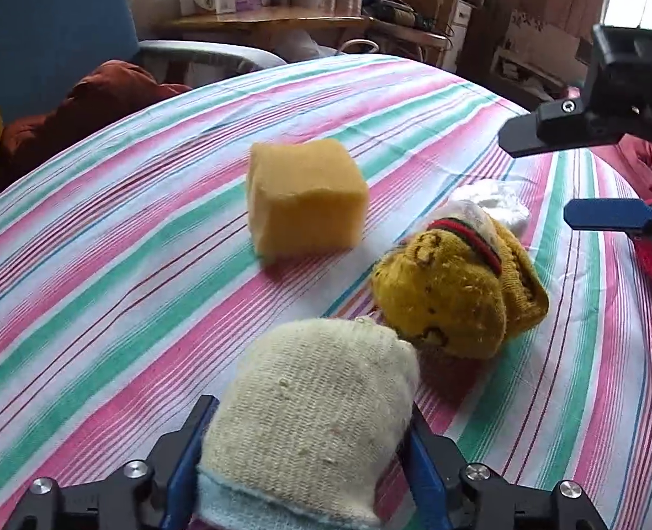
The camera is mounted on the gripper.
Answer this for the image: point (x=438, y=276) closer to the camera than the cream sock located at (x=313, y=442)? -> no
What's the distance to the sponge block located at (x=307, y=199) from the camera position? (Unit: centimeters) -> 15.2 centimeters
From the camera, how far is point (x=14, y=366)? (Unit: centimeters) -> 10.6 centimeters
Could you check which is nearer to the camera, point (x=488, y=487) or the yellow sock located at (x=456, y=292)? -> point (x=488, y=487)
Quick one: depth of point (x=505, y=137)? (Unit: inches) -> 4.9 inches
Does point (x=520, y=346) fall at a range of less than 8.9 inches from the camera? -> yes
